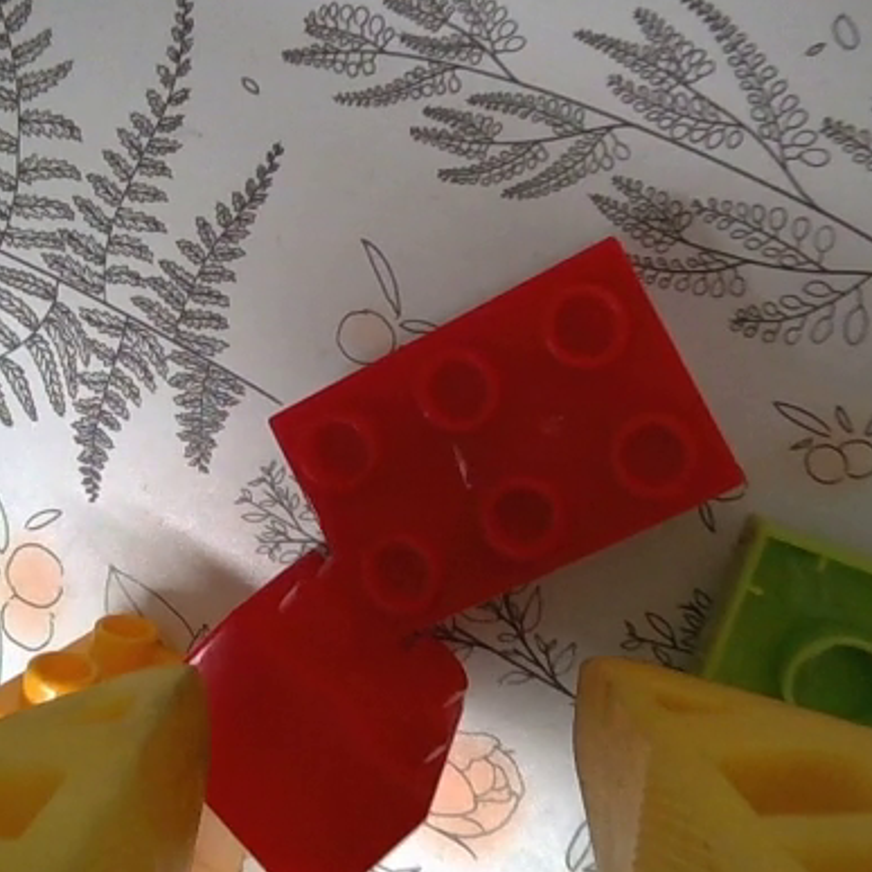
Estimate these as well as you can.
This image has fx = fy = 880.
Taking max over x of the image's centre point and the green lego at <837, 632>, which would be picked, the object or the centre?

the object

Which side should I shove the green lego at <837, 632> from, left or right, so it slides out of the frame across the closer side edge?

left

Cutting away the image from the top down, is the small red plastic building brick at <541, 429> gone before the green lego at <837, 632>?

yes

